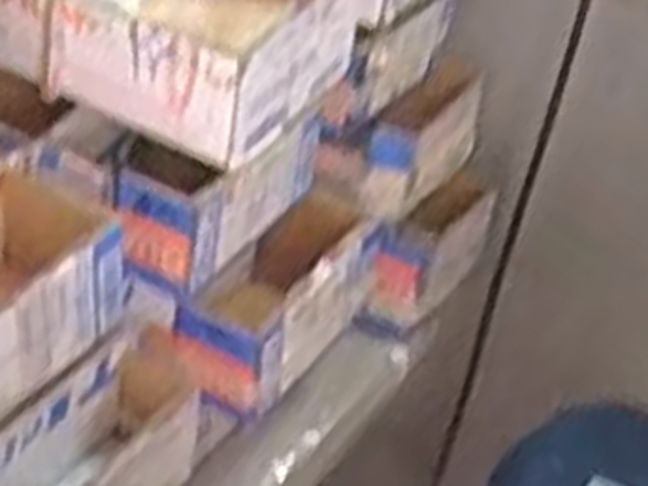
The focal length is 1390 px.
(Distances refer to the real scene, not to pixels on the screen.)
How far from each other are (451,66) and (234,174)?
0.33 metres

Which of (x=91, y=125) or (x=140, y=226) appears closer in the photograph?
(x=140, y=226)

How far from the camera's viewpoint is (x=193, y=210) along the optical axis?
817mm

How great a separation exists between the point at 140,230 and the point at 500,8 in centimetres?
40.3

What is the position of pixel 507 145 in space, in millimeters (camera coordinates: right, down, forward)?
(147, -79, 1162)

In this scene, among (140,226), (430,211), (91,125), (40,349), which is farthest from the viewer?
(430,211)

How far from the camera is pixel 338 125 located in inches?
38.79

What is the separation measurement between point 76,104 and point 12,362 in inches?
8.53

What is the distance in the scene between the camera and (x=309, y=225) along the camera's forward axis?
39.82 inches

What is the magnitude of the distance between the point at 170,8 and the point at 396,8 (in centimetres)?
15.5

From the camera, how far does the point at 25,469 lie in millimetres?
779

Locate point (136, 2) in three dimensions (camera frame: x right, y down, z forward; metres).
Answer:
(-0.125, -0.161, 0.923)

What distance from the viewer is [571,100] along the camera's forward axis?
112.0cm

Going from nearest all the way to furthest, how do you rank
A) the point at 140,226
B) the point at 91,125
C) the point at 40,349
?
the point at 40,349 → the point at 140,226 → the point at 91,125

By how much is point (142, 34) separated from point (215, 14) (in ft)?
0.47

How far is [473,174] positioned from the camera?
1168 mm

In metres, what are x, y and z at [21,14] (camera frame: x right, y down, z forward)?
(-0.189, -0.144, 0.855)

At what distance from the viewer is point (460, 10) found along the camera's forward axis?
3.571ft

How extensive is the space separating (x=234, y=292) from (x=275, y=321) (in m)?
0.12

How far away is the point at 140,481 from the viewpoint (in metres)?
0.77

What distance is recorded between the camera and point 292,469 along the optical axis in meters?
0.99
